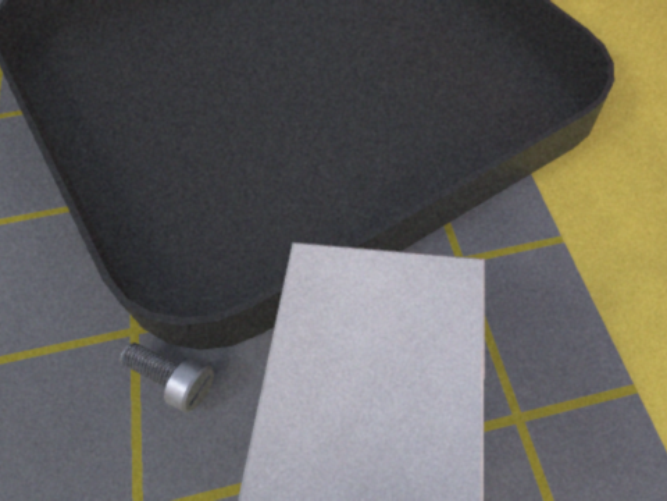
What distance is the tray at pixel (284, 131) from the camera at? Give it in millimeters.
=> 234 mm
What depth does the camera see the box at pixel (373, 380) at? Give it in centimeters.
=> 12.6 cm
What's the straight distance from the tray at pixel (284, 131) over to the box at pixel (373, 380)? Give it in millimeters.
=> 137 mm
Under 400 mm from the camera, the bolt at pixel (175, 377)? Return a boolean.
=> true
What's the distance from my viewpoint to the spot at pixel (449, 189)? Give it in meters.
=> 0.192 m
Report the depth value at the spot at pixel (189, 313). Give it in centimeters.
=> 19.4 cm
